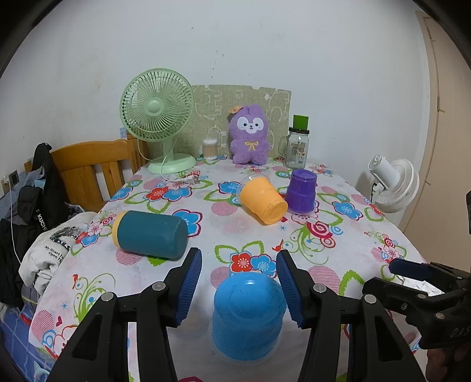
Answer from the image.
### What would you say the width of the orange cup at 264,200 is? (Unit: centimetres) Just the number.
6.2

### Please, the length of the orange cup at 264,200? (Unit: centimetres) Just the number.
9.5

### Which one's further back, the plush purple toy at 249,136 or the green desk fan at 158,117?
plush purple toy

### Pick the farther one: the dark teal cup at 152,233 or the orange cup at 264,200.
orange cup

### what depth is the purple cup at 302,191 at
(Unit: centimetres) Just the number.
33.5

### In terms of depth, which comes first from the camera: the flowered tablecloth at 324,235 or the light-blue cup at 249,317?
light-blue cup

